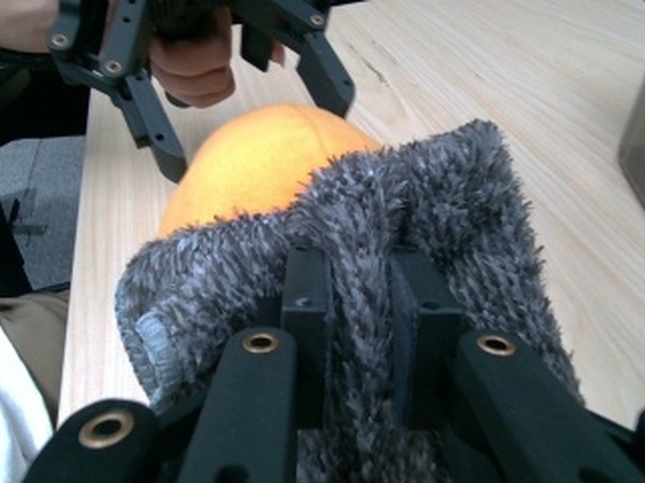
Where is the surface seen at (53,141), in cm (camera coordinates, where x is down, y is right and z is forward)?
(-36.8, -99.1, 157.1)

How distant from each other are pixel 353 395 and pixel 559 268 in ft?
0.69

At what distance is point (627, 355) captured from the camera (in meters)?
0.21

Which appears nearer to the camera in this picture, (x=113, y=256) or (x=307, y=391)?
(x=307, y=391)

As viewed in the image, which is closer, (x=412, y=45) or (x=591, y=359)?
(x=591, y=359)

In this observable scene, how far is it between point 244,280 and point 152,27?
0.539 feet

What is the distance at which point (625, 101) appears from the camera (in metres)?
0.36

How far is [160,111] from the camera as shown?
16.7 centimetres

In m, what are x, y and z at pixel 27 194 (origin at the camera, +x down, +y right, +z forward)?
(-0.153, -0.950, 1.369)

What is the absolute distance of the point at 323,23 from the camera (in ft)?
0.67

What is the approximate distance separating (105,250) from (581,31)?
0.49m

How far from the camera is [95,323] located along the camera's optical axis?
23.4 centimetres

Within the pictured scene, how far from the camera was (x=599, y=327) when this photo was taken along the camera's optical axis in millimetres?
219

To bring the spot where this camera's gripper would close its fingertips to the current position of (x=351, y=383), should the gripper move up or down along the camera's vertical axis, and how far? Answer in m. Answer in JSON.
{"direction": "down", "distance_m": 0.019}

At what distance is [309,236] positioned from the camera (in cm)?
9.0

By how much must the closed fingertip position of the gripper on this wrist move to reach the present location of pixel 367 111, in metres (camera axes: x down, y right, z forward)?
(-0.115, 0.032, 0.254)

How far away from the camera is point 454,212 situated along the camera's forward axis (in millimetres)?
92

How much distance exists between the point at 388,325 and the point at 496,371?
23 mm

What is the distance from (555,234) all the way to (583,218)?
0.083ft

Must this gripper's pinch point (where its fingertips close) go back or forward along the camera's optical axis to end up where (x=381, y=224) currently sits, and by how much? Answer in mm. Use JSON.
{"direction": "back", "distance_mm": 24}

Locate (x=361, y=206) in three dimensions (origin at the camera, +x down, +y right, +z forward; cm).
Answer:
(-0.7, 0.8, 8.8)

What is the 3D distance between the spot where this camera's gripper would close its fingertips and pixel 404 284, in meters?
0.04

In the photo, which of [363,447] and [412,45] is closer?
[363,447]

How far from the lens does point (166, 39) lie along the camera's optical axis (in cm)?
22.4

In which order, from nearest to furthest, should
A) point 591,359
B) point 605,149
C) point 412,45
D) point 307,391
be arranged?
point 307,391, point 591,359, point 605,149, point 412,45

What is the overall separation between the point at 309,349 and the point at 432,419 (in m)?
0.03

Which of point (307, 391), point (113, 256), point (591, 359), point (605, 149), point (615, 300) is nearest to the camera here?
point (307, 391)
